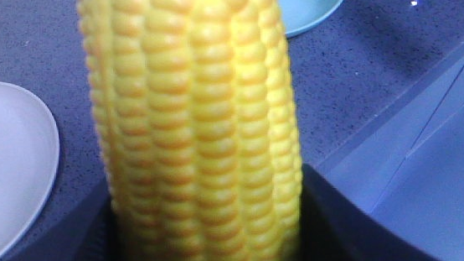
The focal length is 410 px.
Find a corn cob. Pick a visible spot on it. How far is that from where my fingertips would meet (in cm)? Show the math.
Where the fingertips would meet: pixel (207, 193), depth ~ 12.0 cm
Corn cob: pixel (181, 27), depth ~ 7.8 cm
Ahead = object depth - fingertip depth = 7.8 - 12.0 = -4.2 cm
Right of the fingertips ~ -0.5 cm
Down from the fingertips ~ -4.2 cm
Total distance = sqrt(ahead**2 + right**2 + down**2) = sqrt((-4.2)**2 + (-0.5)**2 + (-4.2)**2) = 6.0 cm
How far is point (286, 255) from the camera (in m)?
0.092
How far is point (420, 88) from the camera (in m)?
0.433
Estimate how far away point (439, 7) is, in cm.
47.7
